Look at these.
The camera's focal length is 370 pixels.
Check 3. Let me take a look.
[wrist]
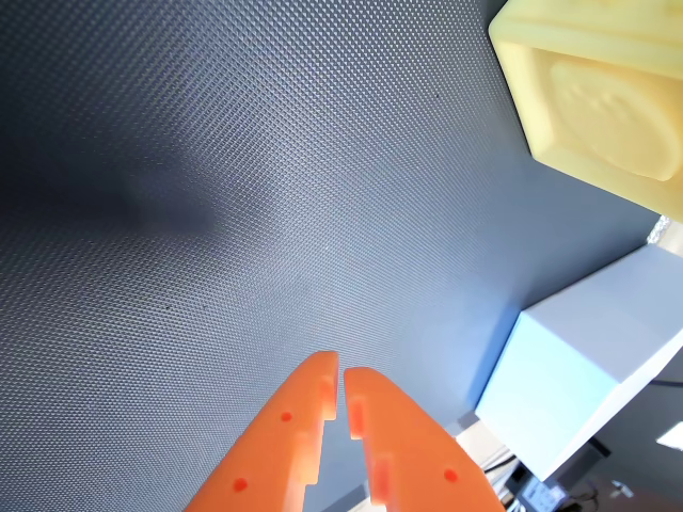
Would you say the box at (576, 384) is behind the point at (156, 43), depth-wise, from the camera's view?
Yep
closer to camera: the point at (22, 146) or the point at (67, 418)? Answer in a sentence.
Between the point at (22, 146) and the point at (67, 418), the one that comes first in depth is the point at (22, 146).
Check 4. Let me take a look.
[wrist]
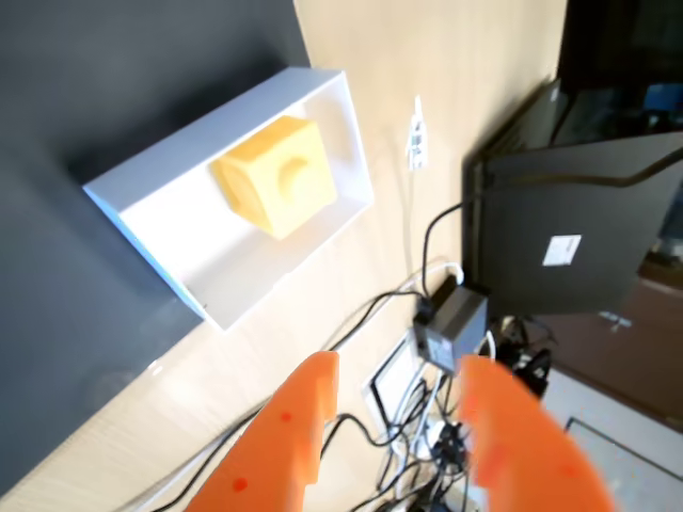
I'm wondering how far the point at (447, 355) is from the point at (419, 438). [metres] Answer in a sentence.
Going straight from the point at (419, 438) to the point at (447, 355) covers 0.216 meters.
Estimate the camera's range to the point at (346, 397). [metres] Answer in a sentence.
Measured from the camera, the point at (346, 397) is 0.390 meters away.
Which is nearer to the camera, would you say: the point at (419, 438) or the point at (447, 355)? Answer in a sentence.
For the point at (419, 438) versus the point at (447, 355), closer to the camera is the point at (447, 355).
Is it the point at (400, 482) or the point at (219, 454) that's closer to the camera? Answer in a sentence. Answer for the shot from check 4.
Of the point at (219, 454) and the point at (400, 482), the one nearer the lens is the point at (219, 454).
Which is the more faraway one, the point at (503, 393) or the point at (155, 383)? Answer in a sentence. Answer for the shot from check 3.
Of the point at (503, 393) and the point at (155, 383), the camera is farther from the point at (503, 393).
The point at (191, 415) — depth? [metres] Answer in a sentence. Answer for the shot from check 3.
The estimated depth of the point at (191, 415) from the camera is 0.197 meters.
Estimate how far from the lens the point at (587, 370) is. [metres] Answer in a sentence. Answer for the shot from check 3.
The scene depth at the point at (587, 370) is 0.305 meters.
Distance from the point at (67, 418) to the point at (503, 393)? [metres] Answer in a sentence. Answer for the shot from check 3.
In the real scene, the point at (503, 393) and the point at (67, 418) are separated by 0.392 meters, point to point.
